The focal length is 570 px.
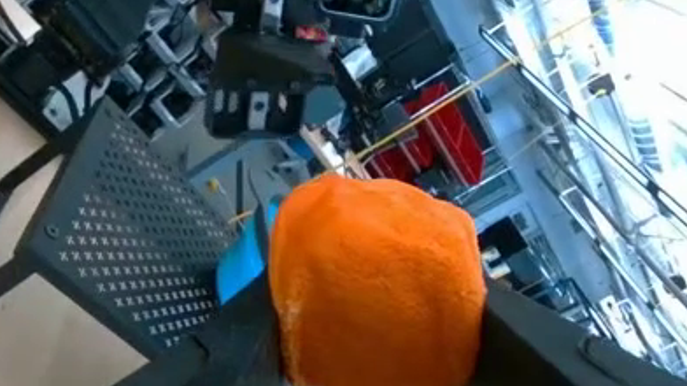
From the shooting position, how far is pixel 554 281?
215.87 inches

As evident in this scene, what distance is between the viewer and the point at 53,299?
1.615 feet

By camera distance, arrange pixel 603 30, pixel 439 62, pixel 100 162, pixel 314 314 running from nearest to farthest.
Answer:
pixel 314 314 < pixel 100 162 < pixel 603 30 < pixel 439 62

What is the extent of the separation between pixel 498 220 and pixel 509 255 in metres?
0.379

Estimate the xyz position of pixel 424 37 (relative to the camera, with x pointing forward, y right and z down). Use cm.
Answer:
(511.5, 72.5, -139.9)

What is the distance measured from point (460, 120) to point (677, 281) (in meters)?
2.262

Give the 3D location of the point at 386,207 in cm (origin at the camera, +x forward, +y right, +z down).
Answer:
(9.0, 0.7, 0.2)

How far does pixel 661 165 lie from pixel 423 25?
7.784ft

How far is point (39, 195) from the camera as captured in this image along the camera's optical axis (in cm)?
54.3

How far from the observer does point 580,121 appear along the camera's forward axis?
489.5 cm

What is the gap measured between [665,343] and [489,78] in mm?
2846

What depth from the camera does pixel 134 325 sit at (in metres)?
0.361

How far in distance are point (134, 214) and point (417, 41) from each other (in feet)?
16.294

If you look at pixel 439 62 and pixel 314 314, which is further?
pixel 439 62

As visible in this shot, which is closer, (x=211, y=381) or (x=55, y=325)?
(x=211, y=381)

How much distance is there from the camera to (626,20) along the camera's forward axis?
4.619 m

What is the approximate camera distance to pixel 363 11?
1.065 ft

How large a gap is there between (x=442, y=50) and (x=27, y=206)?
16.122ft

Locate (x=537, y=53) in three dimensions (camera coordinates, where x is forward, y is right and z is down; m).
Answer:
(4.889, 1.642, -1.190)

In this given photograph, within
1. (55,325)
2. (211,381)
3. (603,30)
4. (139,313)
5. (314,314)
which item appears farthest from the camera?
(603,30)

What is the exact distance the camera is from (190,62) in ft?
7.320

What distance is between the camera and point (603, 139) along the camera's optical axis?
192.00 inches

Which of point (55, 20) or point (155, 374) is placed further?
point (55, 20)
